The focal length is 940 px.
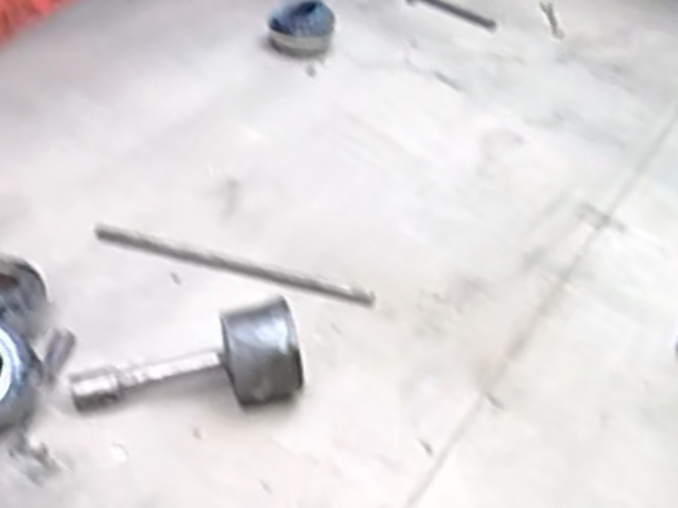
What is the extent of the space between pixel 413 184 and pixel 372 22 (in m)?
0.811

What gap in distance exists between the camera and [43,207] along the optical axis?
172.3 cm

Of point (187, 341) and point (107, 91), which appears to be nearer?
point (187, 341)

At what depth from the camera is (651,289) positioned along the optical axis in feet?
5.397

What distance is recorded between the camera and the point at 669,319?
154.9 cm

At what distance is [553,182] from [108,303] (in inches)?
36.42

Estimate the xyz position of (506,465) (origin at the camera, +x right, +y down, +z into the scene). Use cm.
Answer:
(23.3, 29.6, 130.5)

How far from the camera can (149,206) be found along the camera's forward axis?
5.748 feet

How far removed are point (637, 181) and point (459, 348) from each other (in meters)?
0.644

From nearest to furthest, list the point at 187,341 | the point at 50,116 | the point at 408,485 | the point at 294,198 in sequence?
1. the point at 408,485
2. the point at 187,341
3. the point at 294,198
4. the point at 50,116

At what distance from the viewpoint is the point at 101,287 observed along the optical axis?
1541mm

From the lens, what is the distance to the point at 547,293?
1.613 metres

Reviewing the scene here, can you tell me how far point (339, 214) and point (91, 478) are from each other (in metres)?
0.698

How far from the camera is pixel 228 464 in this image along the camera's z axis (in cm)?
127.4

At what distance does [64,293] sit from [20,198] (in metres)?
0.327

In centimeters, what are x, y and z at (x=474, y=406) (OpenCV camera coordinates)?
(20.1, 22.6, 138.6)

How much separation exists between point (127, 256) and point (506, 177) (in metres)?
0.776

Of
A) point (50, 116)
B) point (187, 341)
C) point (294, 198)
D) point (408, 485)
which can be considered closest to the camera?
point (408, 485)

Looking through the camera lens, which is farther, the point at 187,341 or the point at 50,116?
the point at 50,116

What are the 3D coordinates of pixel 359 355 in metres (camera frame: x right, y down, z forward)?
(0.032, 0.158, 1.462)

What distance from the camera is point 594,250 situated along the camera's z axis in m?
1.775

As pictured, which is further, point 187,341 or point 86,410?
point 187,341

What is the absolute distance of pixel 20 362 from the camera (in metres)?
1.287
